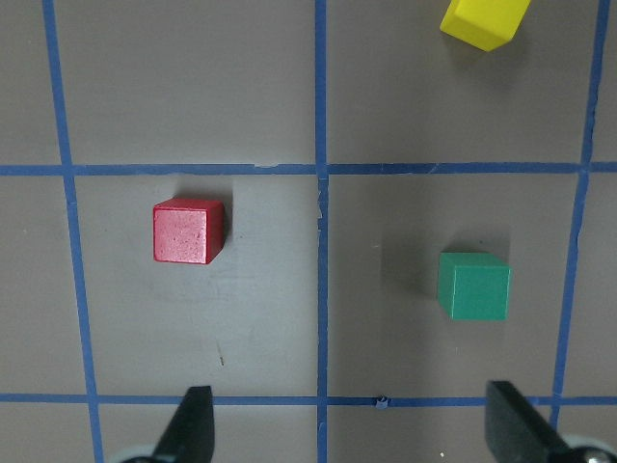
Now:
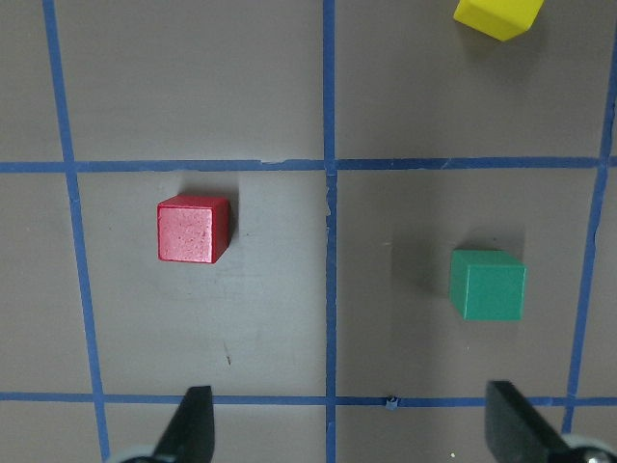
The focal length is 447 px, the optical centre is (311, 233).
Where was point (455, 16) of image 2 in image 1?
[441, 28]
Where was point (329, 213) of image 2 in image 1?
[320, 216]
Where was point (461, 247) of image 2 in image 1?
[448, 249]
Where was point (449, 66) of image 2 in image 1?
[436, 74]
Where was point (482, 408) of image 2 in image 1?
[473, 408]
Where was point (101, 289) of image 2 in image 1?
[97, 291]
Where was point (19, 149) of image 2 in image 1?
[18, 153]
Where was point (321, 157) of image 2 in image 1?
[313, 162]
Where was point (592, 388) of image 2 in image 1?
[577, 387]
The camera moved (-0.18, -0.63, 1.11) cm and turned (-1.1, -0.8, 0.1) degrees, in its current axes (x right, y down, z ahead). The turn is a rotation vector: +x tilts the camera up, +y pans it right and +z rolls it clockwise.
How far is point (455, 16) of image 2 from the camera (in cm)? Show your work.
Match in image 1: (441, 28)
Lens distortion: small
With the camera's turn undone = (441, 28) rotated by (1.1, 0.8, -0.1) degrees = (449, 16)
Disparity in x = 449 - 455 = -6 px, too small to triangulate
Estimated depth ≈ 36.8 cm
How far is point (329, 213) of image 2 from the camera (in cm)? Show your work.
Match in image 1: (320, 216)
Lens distortion: small
With the camera's turn undone = (320, 216) rotated by (1.1, 0.8, -0.1) degrees = (326, 207)
Disparity in y = 207 - 213 = -6 px, too small to triangulate
Estimated depth ≈ 41.2 cm
